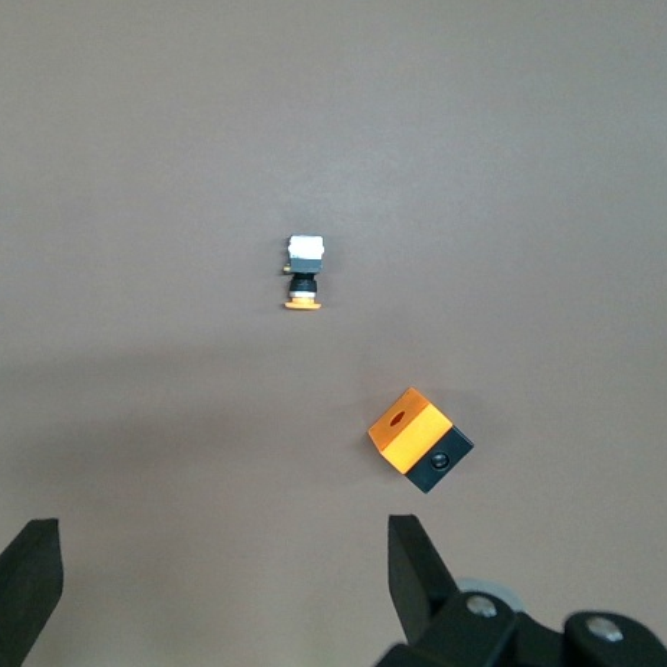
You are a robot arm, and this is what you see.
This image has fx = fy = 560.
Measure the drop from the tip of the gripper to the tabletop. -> about 46 cm
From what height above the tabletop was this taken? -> about 61 cm
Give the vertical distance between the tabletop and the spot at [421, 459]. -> about 7 cm
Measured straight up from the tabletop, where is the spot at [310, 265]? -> about 3 cm
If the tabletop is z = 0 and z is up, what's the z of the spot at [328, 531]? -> about 0 cm
